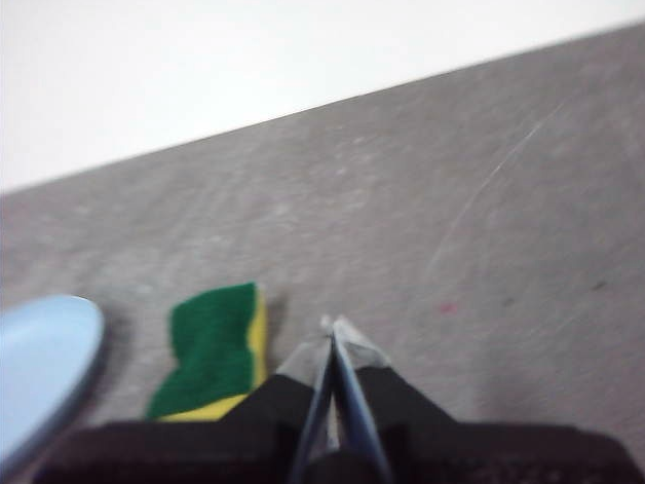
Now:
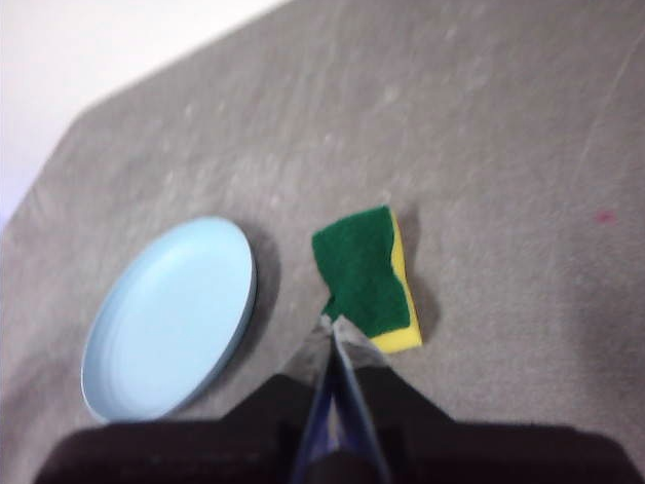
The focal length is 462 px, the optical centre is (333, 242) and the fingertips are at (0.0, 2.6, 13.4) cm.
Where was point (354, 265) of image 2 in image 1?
[209, 334]
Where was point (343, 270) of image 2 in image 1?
[196, 339]
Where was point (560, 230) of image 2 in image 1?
[409, 317]
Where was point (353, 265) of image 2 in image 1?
[208, 334]
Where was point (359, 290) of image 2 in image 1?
[208, 356]
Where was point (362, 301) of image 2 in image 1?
[207, 367]
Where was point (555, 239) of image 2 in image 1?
[404, 325]
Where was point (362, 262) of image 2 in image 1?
[217, 331]
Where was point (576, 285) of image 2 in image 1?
[420, 361]
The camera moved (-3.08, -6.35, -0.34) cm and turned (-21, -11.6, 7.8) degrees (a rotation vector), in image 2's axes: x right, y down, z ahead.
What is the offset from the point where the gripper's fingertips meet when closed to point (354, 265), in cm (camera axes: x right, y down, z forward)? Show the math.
In image 1: (209, 334)
Lens distortion: small
With the camera's turn undone = (209, 334) rotated by (21, 11.6, -7.8) degrees = (308, 172)
Parallax in y = 172 - 265 = -93 px
Pixels from centre = 172 - 242 = -70 px
Depth = (focal length * move down - pixels from centre * move ahead) / parallax = (462 * (-6.35) - (-70) * (-0.34)) / (-93) = (-2933.7 - 23.8) / (-93) = -2957.5 / (-93) = 31.8 cm
Right of the camera = (x - centre x) * depth / focal length = (354 - 333) * 31.8 / 462 = 1.4 cm
Down from the camera = (y - centre y) * depth / focal length = (265 - 242) * 31.8 / 462 = 1.6 cm
From the fingertips = (right, down, depth) - fingertips = (1.4, 1.6, 31.8) - (0.0, 2.6, 13.4) = (1.4, -1.0, 18.4) cm
Between the fingers? no
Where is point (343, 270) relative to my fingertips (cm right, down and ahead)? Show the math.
In image 1: (196, 339)
Lens distortion: small
With the camera's turn undone = (196, 339) rotated by (21, 11.6, -7.8) degrees = (297, 178)
Parallax in y = 178 - 270 = -92 px
Pixels from centre = 178 - 242 = -64 px
Depth = (focal length * move down - pixels from centre * move ahead) / parallax = (462 * (-6.35) - (-64) * (-0.34)) / (-92) = (-2933.7 - 21.76) / (-92) = -2955.46 / (-92) = 32.1 cm
Right of the camera = (x - centre x) * depth / focal length = (343 - 333) * 32.1 / 462 = 0.7 cm
Down from the camera = (y - centre y) * depth / focal length = (270 - 242) * 32.1 / 462 = 1.9 cm
From the fingertips = (right, down, depth) - fingertips = (0.7, 1.9, 32.1) - (0.0, 2.6, 13.4) = (0.7, -0.7, 18.7) cm
Between the fingers? no
